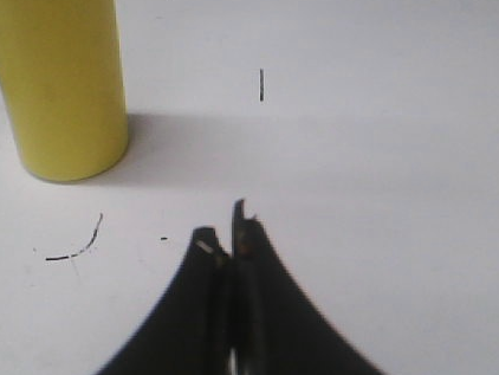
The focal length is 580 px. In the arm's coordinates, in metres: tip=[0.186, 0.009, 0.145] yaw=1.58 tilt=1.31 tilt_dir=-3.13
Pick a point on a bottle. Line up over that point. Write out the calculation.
Bottle: pixel (49, 19)
Spot straight below the gripper: below the image
Error right in the image ≈ -0.079 m
Error up in the image ≈ 0.158 m
Image right, in the arm's axes = (cos(yaw), sin(yaw)) = (cos(1.58), sin(1.58)) = (-0.009, 1.000)
Image up, in the arm's axes = (-sin(yaw), cos(yaw)) = (-1.000, -0.009)
Move = error right × image right + error up × image up = -0.079 × (-0.009, 1.000) + 0.158 × (-1.000, -0.009) = (-0.157, -0.080) m
Target = tip + move = (0.186, 0.009) + (-0.157, -0.080) = (0.029, -0.071) m
Length of the move = √((-0.157)² + (-0.080)²) = 0.176 m
Lined up already (within 0.02 m)? 0.176 ≥ 0.02, so no
